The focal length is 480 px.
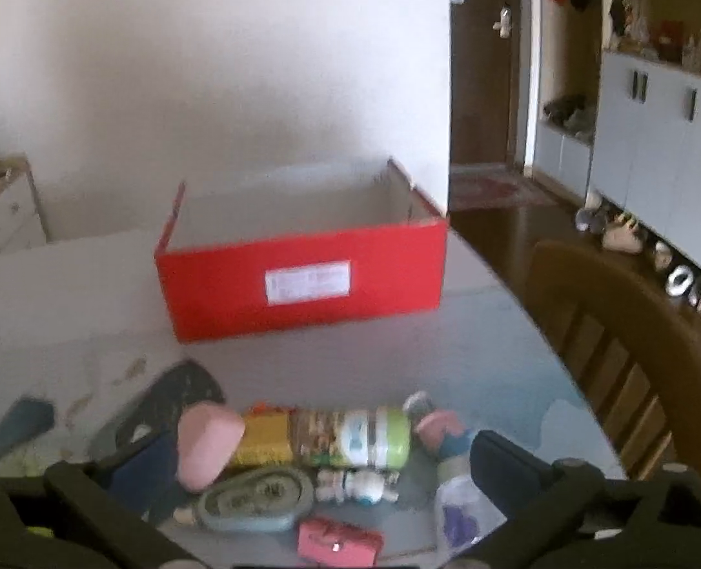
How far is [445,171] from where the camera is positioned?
1457 mm

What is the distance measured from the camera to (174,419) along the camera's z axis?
15.00 inches

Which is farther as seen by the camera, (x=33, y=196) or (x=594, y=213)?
(x=594, y=213)

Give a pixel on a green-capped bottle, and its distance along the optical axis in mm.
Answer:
[354,437], 315 mm

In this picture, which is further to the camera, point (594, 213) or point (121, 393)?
point (594, 213)

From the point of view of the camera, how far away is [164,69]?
1145 millimetres

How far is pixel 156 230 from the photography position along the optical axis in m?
0.720

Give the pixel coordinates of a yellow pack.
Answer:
(264, 439)

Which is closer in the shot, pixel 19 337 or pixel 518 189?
pixel 19 337

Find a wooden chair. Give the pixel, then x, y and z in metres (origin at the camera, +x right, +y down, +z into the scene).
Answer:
(634, 347), at (0.325, 0.065, 0.477)

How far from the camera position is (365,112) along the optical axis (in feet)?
4.332

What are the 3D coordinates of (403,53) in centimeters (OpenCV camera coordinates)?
(15.4, -65.3, 124.3)

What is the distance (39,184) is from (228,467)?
130.4 cm

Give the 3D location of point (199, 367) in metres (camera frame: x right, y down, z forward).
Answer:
(-0.144, 0.078, 0.441)

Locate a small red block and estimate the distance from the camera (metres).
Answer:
(337, 542), 0.260 metres

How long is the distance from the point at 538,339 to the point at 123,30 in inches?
48.73

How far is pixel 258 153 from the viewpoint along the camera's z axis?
132.5 cm

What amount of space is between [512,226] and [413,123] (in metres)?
1.239

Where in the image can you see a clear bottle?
(457, 518)

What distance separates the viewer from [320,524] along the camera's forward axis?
10.99 inches

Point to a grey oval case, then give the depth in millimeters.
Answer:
[257, 500], 299 millimeters

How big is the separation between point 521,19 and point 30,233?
2887 mm

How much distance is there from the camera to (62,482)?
7.1 cm
